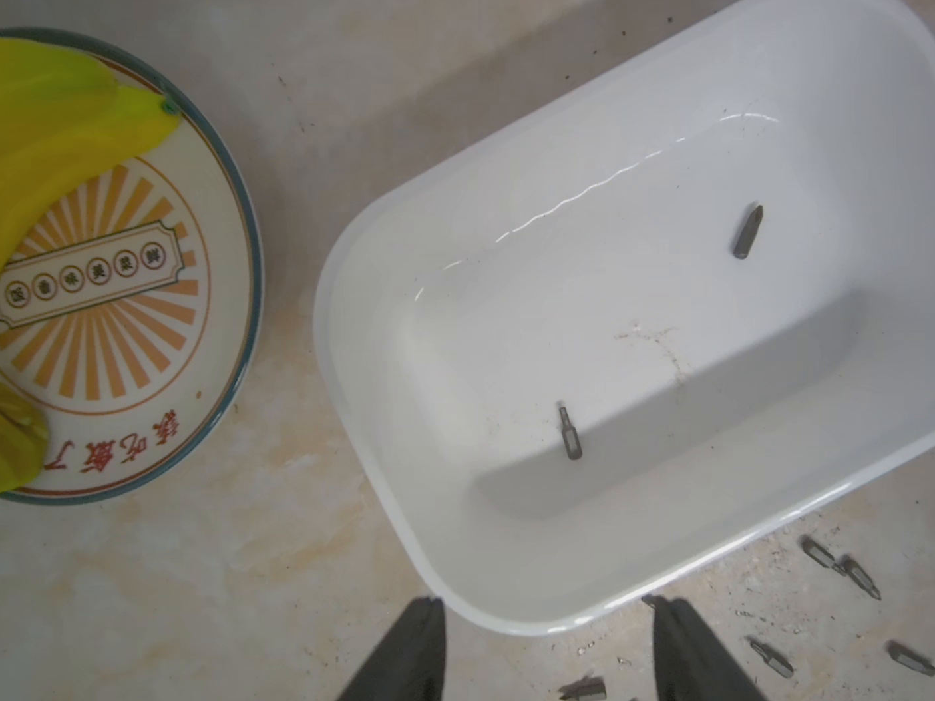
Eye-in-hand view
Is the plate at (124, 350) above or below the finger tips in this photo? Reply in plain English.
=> The plate at (124, 350) appears above the finger tips in the photo.
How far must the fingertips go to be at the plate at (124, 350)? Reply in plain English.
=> Close to 23.9 centimetres.
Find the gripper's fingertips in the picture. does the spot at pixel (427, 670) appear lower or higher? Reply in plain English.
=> In the picture, the spot at pixel (427, 670) appears lower than the gripper's fingertips.
